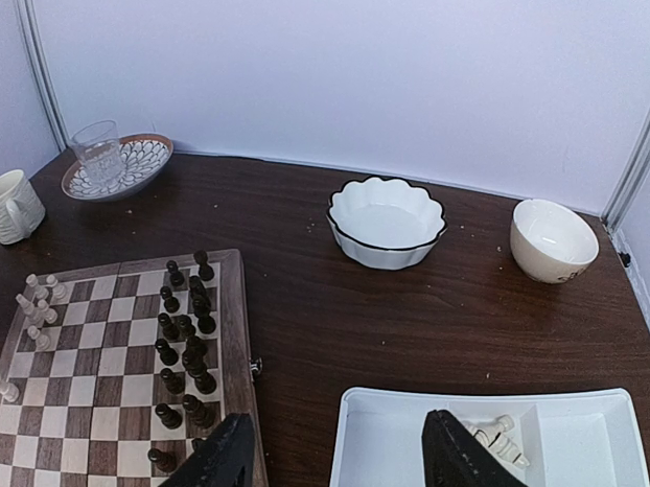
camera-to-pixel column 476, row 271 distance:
0.396 metres
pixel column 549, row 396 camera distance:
0.235 metres
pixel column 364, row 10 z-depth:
0.416 metres
